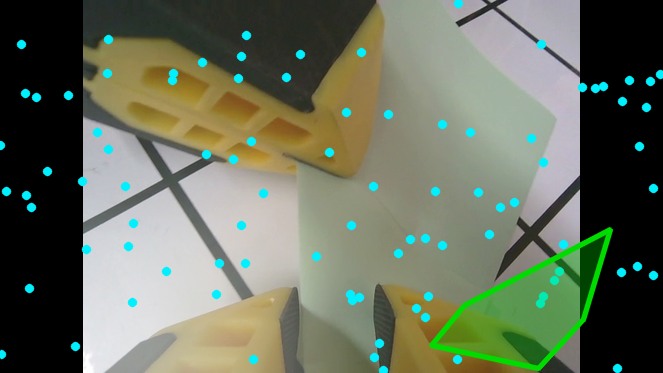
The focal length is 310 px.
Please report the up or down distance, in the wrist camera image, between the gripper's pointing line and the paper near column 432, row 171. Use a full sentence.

The gripper's vertical error to the paper near column 432, row 171, expressed in its own frame, is 2.2 centimeters up.

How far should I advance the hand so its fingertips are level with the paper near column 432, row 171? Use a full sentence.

The gripper's remaining advance to be level with the paper near column 432, row 171 is 5.0 centimeters.

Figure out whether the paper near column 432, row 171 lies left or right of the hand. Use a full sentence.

From the hand's current position, the paper near column 432, row 171 is to the right.

